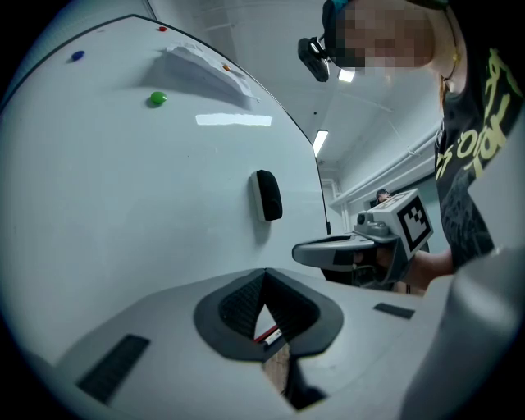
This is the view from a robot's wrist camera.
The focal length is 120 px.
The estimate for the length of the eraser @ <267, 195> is 99 mm.
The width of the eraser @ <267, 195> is 49 mm.
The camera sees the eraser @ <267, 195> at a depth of 229 mm.
